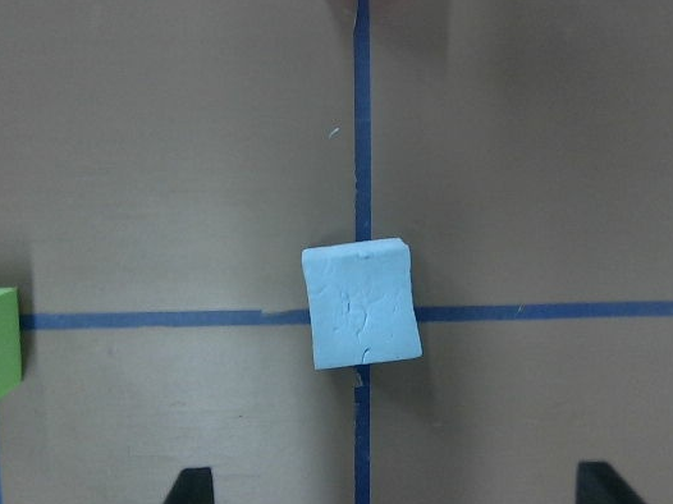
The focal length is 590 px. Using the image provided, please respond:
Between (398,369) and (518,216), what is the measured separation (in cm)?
12.1

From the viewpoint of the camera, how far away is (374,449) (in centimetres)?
37.9

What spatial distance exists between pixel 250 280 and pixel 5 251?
0.482ft

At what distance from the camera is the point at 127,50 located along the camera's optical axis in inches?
13.66

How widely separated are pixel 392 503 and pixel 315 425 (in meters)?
0.073

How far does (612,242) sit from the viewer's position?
0.367m

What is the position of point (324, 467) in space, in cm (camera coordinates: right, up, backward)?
(-0.8, -13.9, -37.9)

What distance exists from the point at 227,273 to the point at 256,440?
109 mm

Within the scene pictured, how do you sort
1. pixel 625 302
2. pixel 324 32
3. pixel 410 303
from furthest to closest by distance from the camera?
pixel 625 302
pixel 324 32
pixel 410 303

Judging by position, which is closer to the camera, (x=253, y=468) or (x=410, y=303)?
(x=410, y=303)

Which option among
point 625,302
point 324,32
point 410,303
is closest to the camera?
point 410,303

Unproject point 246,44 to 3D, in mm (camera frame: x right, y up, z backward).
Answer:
(-53, 121, -348)

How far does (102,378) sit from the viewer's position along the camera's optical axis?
0.369 m

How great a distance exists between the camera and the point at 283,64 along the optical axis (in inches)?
13.77

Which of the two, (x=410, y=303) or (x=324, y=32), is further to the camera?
(x=324, y=32)

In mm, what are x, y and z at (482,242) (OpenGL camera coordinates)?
(91, 6, -365)

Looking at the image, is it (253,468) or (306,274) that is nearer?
(306,274)

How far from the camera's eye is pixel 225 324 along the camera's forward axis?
1.205ft

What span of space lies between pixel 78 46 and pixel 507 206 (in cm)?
27.0

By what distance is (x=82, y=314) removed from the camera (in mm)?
365

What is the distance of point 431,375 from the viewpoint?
0.374m

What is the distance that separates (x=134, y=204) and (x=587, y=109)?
27.9cm

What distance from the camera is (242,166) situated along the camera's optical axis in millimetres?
356
